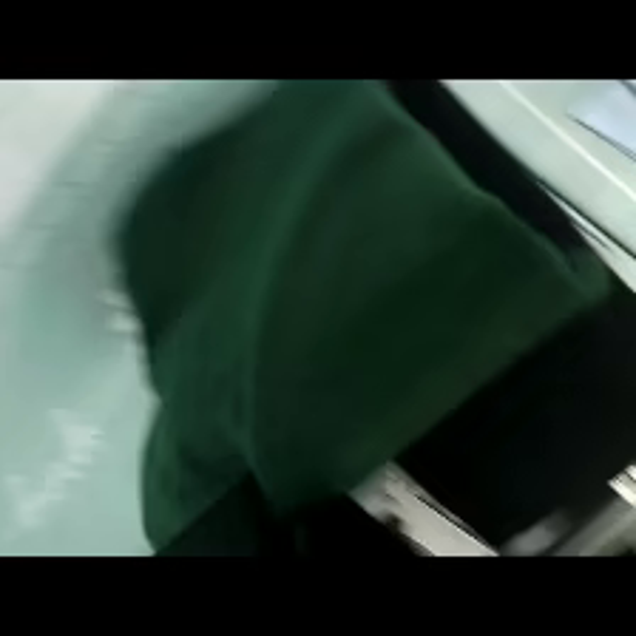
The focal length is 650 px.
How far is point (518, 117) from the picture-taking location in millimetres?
402

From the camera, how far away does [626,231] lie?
41.1cm

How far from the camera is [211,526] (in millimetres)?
144

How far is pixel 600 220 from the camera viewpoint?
41.0cm

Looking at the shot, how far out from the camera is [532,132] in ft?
1.321

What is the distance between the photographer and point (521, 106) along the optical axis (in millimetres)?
402

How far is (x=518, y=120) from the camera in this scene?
402 mm
